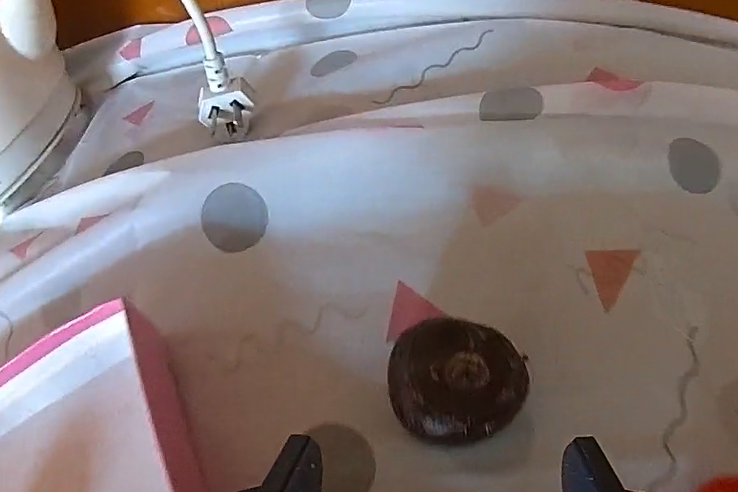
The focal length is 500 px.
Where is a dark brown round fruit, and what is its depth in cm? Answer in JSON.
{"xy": [459, 383], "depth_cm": 15.3}
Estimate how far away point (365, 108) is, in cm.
25.3
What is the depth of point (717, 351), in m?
0.180
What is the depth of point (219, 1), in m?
0.288
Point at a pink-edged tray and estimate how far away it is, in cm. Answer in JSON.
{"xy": [71, 452], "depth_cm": 15.8}
